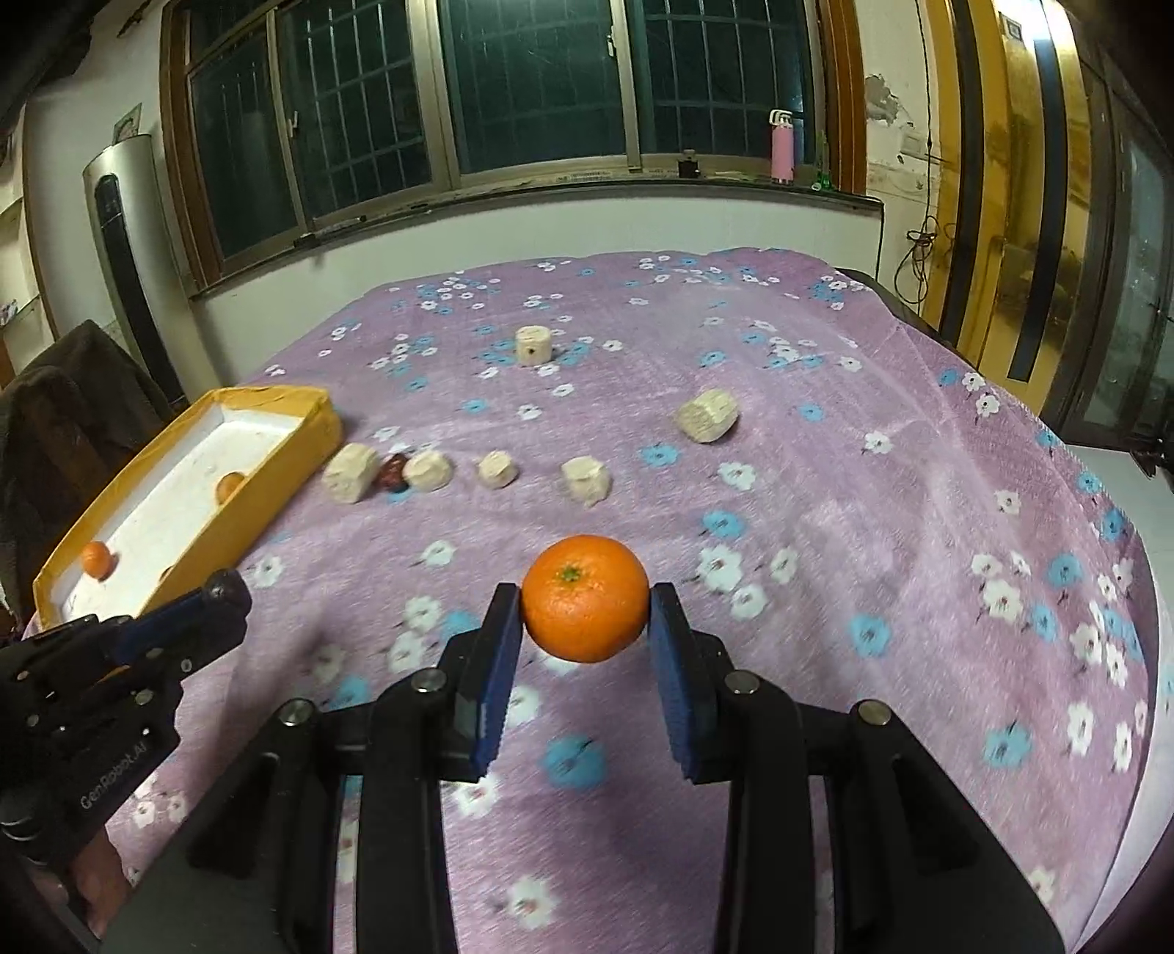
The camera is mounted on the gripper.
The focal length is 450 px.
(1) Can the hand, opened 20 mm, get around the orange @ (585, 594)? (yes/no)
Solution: No
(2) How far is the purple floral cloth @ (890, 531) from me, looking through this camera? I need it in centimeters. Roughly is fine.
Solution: Roughly 19 cm
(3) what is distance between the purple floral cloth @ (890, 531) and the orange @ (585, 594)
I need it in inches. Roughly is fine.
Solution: Roughly 7 in
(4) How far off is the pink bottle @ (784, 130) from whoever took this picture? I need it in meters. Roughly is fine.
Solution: Roughly 0.87 m
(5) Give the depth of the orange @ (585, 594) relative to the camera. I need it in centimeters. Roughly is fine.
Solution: Roughly 10 cm
